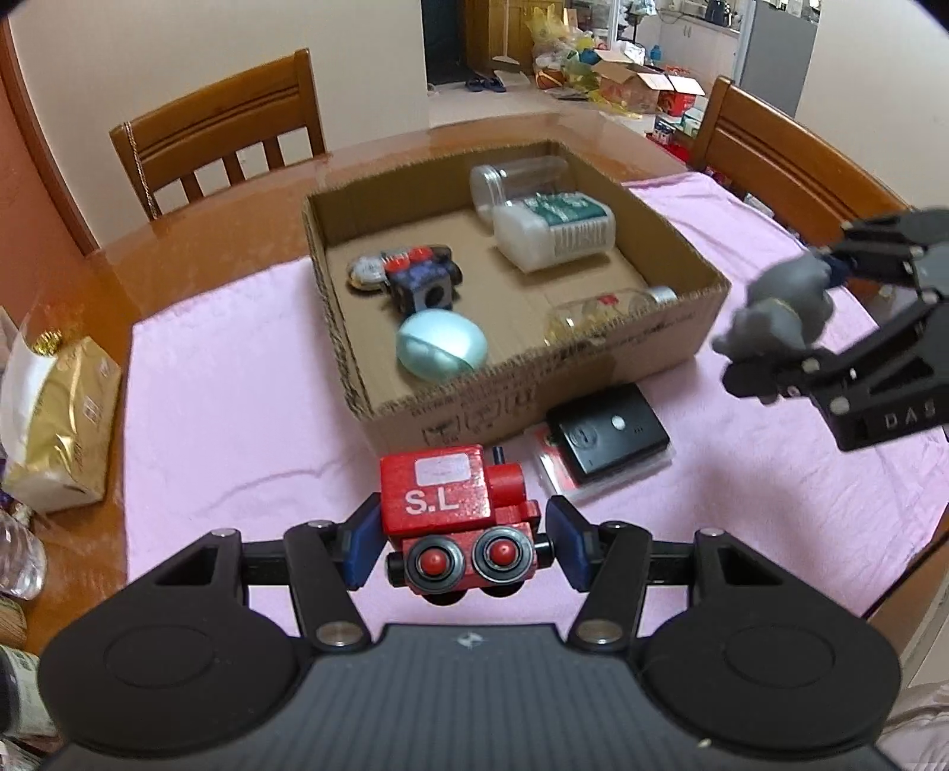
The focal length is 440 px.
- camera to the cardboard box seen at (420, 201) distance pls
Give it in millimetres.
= 381
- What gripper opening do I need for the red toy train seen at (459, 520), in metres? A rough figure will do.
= 0.05
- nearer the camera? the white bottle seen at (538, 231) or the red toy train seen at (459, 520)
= red toy train
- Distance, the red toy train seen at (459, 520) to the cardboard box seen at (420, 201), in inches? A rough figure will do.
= 13
